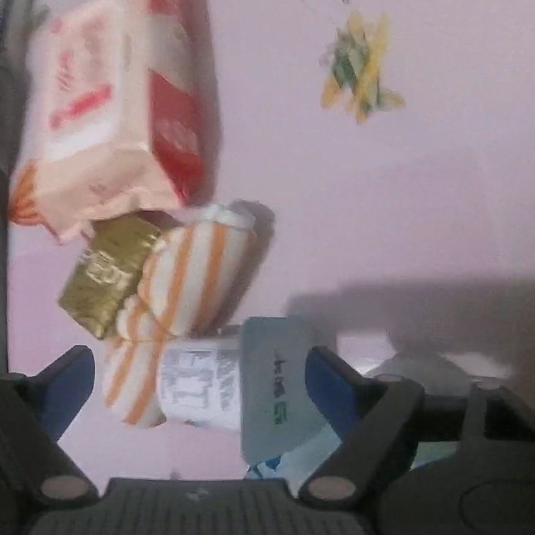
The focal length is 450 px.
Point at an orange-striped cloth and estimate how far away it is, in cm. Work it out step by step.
Location: (192, 268)
Opposite edges: (116, 414), (223, 207)
Span in pixels = sqrt((223 - 116)**2 + (414 - 207)**2) = 233 px
Real span ~ 12.5 cm
Depth = focal length * real span / span in pixels = 450 * 12.5 / 233 = 24.1 cm
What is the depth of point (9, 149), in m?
0.360
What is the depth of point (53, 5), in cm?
38.4
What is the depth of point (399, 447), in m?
0.069
